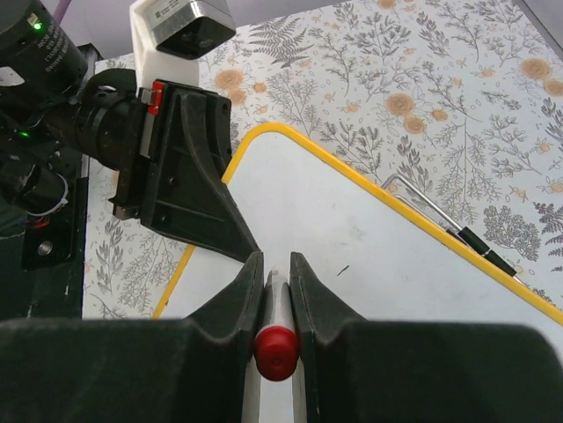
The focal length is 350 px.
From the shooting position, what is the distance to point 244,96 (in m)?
0.528

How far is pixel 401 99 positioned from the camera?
0.493 m

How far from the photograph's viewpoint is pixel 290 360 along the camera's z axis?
0.079m

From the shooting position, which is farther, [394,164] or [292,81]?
[292,81]

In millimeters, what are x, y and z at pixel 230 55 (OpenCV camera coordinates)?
(-86, -265, 571)

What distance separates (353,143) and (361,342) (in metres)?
0.457

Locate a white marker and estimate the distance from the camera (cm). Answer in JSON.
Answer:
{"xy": [278, 349], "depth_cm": 7.8}

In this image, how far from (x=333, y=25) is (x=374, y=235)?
48.9 cm

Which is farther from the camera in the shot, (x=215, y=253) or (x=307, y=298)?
(x=215, y=253)

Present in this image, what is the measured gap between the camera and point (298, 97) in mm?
515

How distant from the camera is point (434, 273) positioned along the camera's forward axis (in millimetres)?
199

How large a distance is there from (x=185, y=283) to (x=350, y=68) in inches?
16.55

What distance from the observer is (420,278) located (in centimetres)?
20.3

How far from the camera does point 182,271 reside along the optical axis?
0.883 feet

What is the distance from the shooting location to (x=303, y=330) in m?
0.074

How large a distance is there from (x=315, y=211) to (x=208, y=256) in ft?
0.297

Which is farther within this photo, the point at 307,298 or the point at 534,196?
the point at 534,196

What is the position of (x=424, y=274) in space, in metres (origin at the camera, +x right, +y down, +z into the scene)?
(0.083, 0.035, 0.202)
